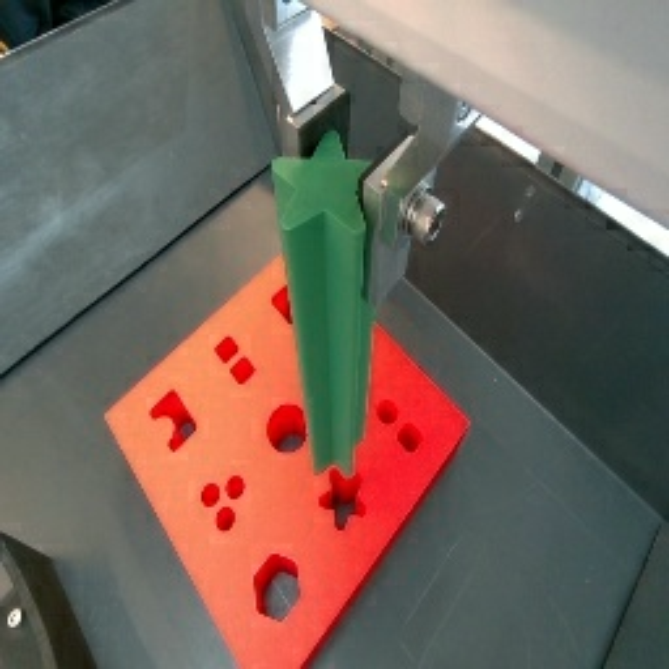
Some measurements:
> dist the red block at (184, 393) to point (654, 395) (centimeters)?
Approx. 40.1 centimeters
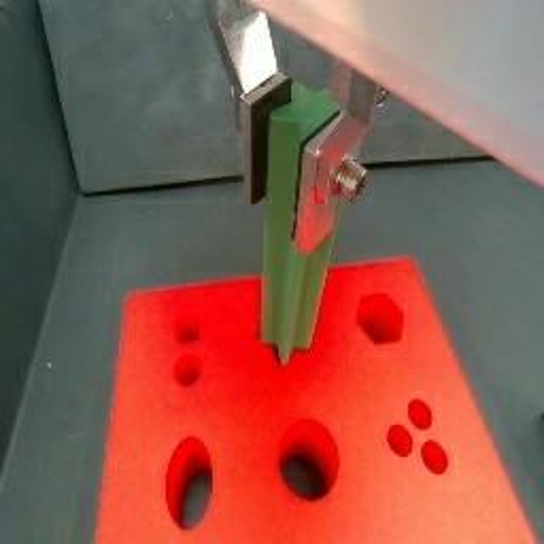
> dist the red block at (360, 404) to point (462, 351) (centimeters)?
Approx. 13.6 centimeters
